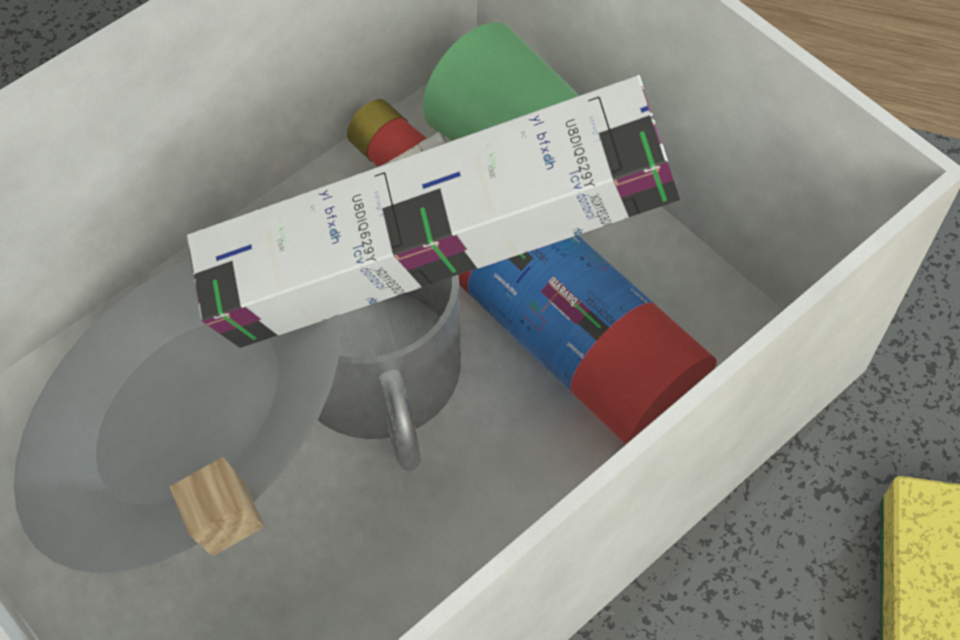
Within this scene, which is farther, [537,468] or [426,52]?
[426,52]

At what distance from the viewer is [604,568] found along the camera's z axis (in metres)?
0.57

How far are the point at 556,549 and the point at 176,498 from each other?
5.86 inches

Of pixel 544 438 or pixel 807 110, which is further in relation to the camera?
pixel 544 438

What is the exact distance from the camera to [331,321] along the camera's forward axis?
0.58m

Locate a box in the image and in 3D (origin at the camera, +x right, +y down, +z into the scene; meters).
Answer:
[433,215], at (-0.019, -0.042, 0.546)

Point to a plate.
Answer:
(160, 424)

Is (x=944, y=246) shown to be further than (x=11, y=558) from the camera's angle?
Yes

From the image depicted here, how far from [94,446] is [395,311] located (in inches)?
6.69

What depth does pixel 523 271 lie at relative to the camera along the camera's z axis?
65.6 centimetres

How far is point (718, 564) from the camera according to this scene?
2.106ft

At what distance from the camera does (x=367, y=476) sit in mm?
662

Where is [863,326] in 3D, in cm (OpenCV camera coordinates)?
(17.4, 0.3, 61.3)

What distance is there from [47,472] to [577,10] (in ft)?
1.13

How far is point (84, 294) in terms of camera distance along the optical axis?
27.40 inches

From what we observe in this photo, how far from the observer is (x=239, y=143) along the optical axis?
2.302ft

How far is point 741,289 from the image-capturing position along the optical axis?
0.72m

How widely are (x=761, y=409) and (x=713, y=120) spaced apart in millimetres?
156

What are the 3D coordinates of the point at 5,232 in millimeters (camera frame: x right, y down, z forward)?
(-219, -40, 623)
